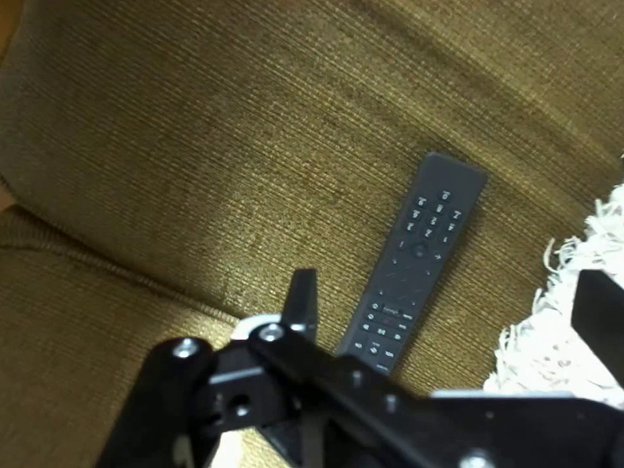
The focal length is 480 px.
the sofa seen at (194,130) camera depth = 12.7 inches
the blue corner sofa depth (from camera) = not visible
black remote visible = yes
